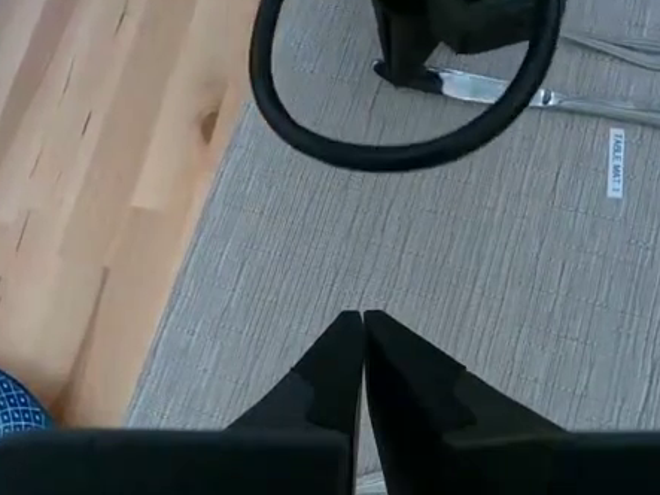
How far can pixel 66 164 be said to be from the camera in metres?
0.364

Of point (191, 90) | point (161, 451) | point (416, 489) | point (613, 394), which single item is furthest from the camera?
point (191, 90)

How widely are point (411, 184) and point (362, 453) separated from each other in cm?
17.9

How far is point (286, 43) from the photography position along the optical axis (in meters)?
0.372

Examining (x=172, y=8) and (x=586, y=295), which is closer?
(x=586, y=295)

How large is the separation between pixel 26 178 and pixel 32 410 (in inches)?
6.92

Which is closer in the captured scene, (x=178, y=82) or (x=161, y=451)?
(x=161, y=451)

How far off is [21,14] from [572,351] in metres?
0.499

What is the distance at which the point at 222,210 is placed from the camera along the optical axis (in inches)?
13.53

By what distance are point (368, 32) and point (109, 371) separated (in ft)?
1.016

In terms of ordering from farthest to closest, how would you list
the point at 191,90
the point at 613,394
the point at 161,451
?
1. the point at 191,90
2. the point at 613,394
3. the point at 161,451

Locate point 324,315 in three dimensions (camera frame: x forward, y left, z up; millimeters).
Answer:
(319, 4, -45)

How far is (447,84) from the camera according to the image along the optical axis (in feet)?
1.134

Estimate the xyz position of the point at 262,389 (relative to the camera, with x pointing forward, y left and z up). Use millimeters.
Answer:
(312, 44, -93)

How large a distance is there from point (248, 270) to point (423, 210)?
0.127m

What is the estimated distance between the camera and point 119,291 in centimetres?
33.7

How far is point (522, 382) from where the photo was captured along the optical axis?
29.9 cm

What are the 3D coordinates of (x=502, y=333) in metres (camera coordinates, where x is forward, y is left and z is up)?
(0.307, -0.109, -0.054)

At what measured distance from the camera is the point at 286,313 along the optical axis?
32.2 cm

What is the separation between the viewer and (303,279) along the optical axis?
0.326 metres

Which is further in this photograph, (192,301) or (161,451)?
(192,301)

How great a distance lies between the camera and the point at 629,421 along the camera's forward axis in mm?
289

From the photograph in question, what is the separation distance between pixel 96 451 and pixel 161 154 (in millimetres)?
354
